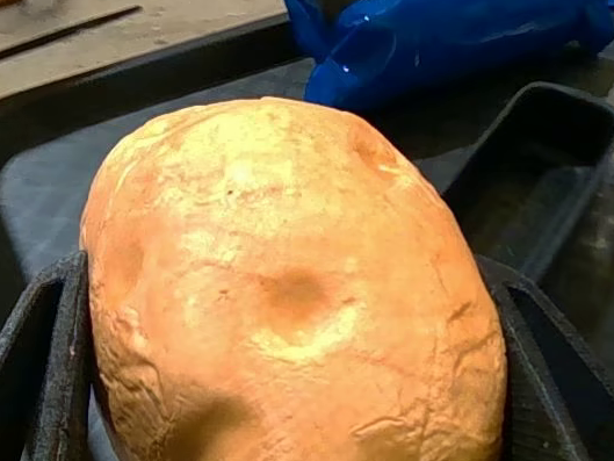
1. Point [165, 405] and the blue wrapped packet at [452, 12]: which one is nearer to the camera?
Point [165, 405] is nearer.
2. Can you tell how far point [467, 44] is from the camera? (in inches)
It's roughly 10 inches from the lens.
3. From this vantage point, how far off is point [27, 16]? (in inches)
I'd say 12 inches.
4. how far is point [467, 44] from point [105, 42] in real life
(in inches)
Estimated: 5 inches.
